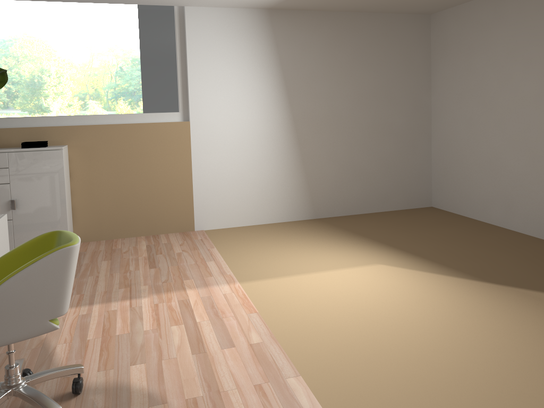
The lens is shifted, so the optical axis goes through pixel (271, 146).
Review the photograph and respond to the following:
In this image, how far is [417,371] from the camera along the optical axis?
245 cm

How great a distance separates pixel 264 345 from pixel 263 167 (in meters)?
3.13

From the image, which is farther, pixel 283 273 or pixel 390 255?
pixel 390 255

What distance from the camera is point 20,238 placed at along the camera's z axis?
468 cm

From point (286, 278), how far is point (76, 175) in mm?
2708

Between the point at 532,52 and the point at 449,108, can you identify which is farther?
the point at 449,108

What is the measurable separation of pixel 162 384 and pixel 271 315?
37.9 inches

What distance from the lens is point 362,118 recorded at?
612 centimetres

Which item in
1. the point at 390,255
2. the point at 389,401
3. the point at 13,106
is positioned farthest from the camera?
the point at 13,106

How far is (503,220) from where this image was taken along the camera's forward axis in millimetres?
5269

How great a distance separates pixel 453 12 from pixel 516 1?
992mm

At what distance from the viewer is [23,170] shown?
465 cm

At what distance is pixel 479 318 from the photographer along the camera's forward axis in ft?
9.98

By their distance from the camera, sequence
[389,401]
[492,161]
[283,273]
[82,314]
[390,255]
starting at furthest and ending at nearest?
1. [492,161]
2. [390,255]
3. [283,273]
4. [82,314]
5. [389,401]

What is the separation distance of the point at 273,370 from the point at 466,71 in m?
4.52

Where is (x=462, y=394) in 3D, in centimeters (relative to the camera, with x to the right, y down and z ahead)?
(91, 119, 224)

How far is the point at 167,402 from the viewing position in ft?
7.39

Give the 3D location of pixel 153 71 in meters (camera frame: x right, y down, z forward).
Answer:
(-1.37, -0.87, 5.43)

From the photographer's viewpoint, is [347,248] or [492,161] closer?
[347,248]

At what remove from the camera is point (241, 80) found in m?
5.62

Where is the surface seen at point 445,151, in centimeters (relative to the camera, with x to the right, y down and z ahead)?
(229, 7, 618)

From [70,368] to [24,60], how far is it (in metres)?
3.76

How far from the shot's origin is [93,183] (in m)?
5.20
